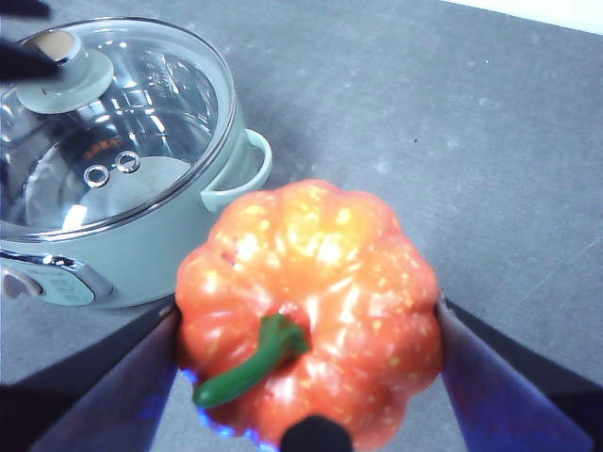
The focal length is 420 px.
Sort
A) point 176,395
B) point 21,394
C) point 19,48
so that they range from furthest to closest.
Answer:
point 176,395, point 19,48, point 21,394

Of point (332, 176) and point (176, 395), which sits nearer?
point (176, 395)

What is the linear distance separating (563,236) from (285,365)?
1.322 ft

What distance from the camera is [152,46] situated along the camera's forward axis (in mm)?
396

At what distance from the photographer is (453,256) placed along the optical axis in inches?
16.28

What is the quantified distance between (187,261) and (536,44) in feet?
2.057

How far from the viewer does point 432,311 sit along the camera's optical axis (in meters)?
0.126

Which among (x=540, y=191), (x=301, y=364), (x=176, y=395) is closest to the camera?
(x=301, y=364)

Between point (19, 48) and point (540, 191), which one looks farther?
point (540, 191)

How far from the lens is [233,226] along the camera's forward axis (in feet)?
0.409

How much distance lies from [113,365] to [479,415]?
91mm

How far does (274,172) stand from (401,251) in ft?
1.211

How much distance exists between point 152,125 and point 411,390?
41.3 centimetres

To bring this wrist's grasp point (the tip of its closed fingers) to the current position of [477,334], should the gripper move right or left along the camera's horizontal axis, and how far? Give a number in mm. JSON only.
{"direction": "right", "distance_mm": 44}

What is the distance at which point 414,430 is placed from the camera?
336 millimetres

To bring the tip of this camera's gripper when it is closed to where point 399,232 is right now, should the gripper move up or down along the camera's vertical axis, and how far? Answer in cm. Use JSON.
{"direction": "up", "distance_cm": 2.4}

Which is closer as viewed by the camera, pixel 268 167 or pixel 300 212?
pixel 300 212

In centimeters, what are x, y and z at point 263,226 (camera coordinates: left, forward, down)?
(1.3, 12.2, 0.1)

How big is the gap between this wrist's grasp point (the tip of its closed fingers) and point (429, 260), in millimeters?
303

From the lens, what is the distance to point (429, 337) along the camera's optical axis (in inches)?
4.61

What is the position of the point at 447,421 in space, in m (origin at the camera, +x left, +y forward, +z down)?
(-0.110, 0.339, 0.157)

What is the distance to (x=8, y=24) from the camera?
65.8 centimetres

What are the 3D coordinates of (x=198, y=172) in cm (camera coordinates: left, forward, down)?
(8.0, 30.8, -3.8)

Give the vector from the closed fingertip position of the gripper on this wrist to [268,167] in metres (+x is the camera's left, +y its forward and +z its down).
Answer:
(0.031, 0.193, -0.070)

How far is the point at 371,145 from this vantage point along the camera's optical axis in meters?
0.496

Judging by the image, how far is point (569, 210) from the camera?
43.7 cm

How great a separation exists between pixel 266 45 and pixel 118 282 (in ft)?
1.352
